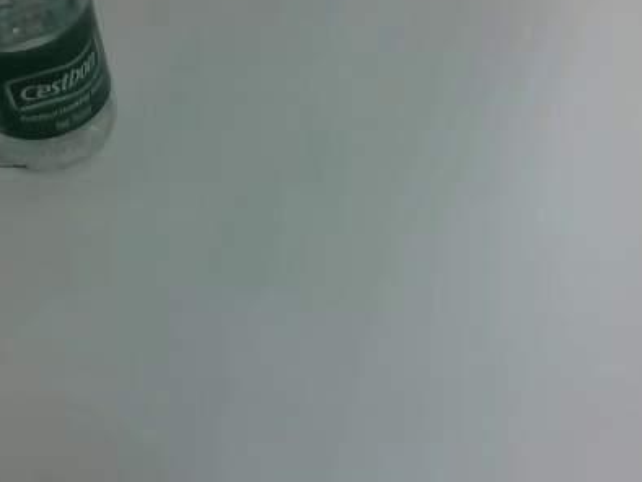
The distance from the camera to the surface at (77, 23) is 380 mm.
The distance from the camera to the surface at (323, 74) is 476 mm.
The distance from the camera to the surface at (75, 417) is 366 mm.
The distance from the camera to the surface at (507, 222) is 427 mm.
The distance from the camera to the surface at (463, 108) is 466 mm.
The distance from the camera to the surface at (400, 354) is 387 mm.
